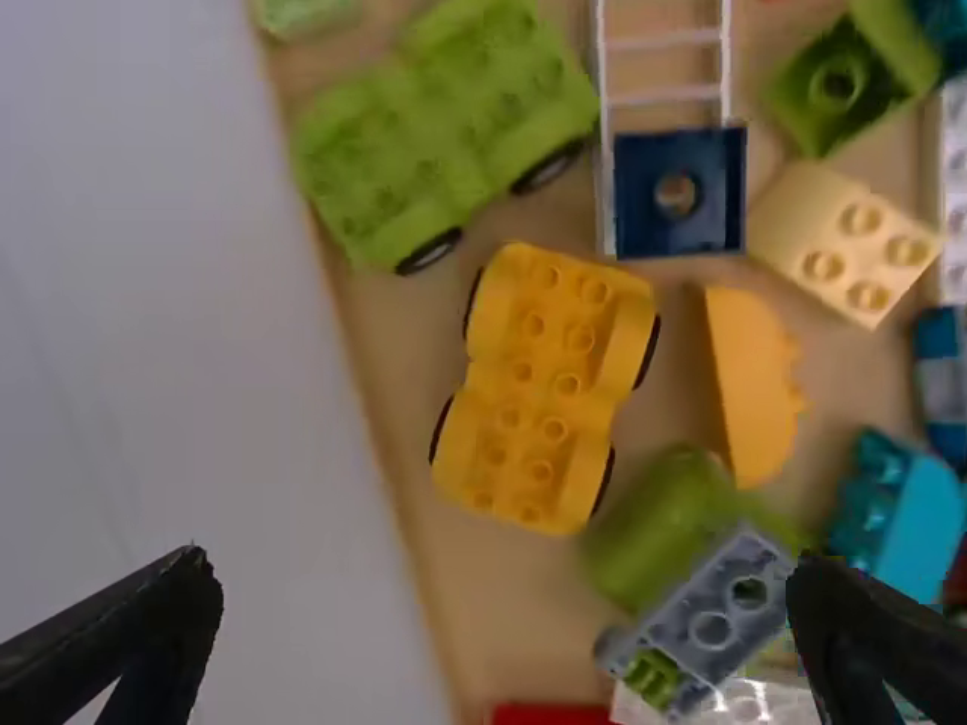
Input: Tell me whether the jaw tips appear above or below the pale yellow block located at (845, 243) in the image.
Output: below
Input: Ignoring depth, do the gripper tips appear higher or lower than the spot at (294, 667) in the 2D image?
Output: higher
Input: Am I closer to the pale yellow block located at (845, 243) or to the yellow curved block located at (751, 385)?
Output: the yellow curved block
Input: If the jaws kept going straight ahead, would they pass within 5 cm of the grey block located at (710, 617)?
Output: no
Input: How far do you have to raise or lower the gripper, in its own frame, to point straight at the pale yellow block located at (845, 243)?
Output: up 2.7 cm
